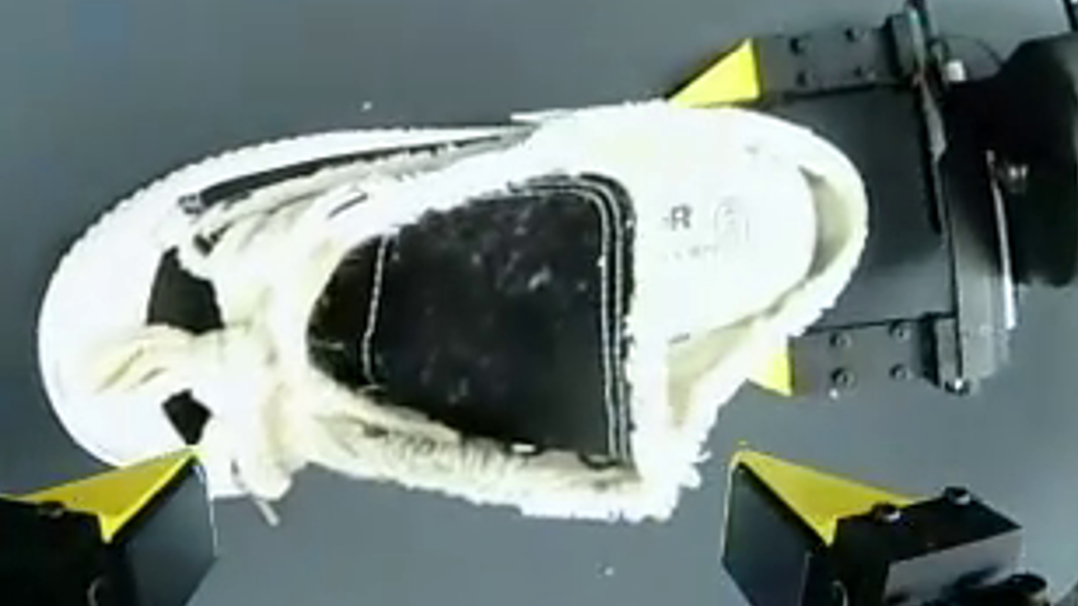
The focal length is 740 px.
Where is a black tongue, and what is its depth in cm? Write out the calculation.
Position in the image: (484, 310)
Endpoints: (470, 201), (470, 439)
Apparent span = 439 − 201 = 238 px
Actual span ≈ 5.1 cm
Distance = focal length × actual span ÷ apparent span = 740 × 5.1 ÷ 238 = 15.9 cm
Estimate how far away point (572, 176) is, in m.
0.146
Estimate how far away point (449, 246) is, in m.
0.154
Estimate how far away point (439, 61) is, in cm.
24.8
